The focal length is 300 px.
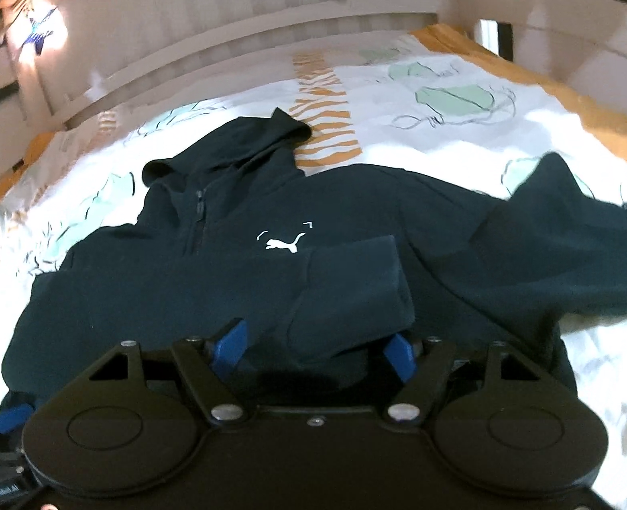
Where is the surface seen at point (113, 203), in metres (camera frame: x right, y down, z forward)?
(-0.318, -0.081, 0.393)

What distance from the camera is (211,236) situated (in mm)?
242

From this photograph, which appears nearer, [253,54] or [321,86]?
[321,86]

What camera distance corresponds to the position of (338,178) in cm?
25.0

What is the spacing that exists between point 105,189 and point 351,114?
0.453 meters

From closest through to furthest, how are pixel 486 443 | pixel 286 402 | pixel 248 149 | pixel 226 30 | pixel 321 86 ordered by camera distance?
pixel 486 443, pixel 286 402, pixel 248 149, pixel 321 86, pixel 226 30

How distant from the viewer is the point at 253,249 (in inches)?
8.70

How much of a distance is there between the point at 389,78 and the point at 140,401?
0.669 m

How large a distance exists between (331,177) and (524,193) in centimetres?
15.8

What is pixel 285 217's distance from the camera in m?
0.237

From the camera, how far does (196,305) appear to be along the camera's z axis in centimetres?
16.9

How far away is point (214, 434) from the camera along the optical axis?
0.162 feet

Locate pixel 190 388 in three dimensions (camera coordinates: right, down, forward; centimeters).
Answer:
(-3.0, 3.2, 6.3)

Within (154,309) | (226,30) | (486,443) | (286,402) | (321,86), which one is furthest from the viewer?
(226,30)

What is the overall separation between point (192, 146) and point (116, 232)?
0.580ft

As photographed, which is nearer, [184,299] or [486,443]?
[486,443]

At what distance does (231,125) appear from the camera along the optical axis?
40.8 cm

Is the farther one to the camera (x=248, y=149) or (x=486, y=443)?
(x=248, y=149)

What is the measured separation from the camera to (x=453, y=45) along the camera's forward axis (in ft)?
2.137

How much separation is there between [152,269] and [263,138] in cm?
21.6

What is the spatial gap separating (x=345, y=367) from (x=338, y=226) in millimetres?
115

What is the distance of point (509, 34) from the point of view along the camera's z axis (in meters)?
0.531

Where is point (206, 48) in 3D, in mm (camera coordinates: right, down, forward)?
(-408, -781, 882)
